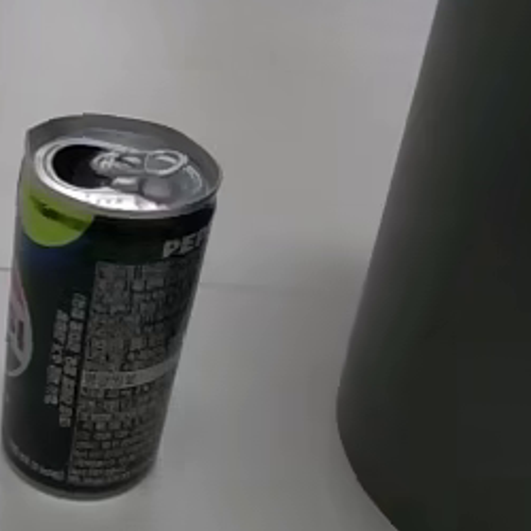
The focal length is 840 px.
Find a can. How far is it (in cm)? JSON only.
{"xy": [109, 241], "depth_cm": 20.0}
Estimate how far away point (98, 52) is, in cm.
54.8
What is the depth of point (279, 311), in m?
0.357
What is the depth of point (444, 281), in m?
0.228
